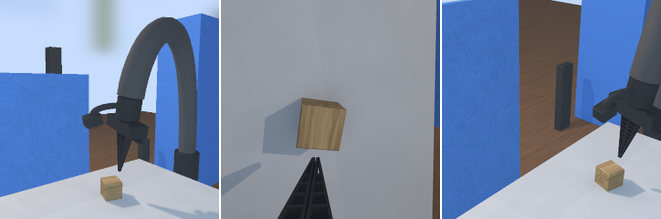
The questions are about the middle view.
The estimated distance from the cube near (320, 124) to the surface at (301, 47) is 3 in.
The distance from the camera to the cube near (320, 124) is 6 in.
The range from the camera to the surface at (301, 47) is 7 in.
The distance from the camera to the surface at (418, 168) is 9 in.
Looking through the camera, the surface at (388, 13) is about 7 in away.
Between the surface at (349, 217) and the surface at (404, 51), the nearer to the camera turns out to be the surface at (404, 51).
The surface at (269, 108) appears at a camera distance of 7 in.
